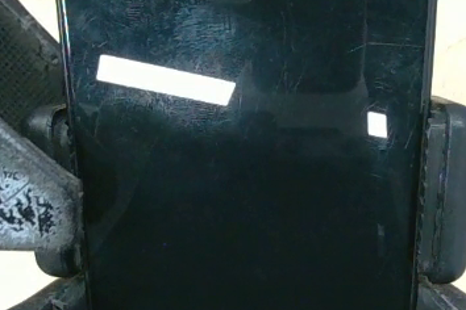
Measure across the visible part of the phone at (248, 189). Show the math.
Physical span ~ 6.6 cm
Opposite edges: (84, 189), (417, 189)
Span in the image = 417 - 84 = 333 px
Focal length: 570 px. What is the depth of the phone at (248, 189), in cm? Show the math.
Distance = focal length * physical span / span in the image = 570 * 6.6 / 333 = 11.3 cm
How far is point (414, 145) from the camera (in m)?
0.11
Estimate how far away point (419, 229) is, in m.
0.11
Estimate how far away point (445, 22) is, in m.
0.34
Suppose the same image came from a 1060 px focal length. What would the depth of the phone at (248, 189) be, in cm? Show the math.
Distance = focal length * physical span / span in the image = 1060 * 6.6 / 333 = 21.0 cm
